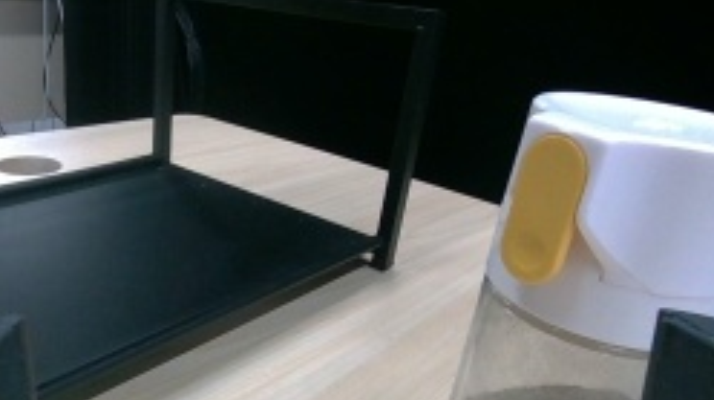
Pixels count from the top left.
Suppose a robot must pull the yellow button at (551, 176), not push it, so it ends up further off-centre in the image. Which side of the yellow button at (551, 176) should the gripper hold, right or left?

right

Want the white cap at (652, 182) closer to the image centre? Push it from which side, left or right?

right

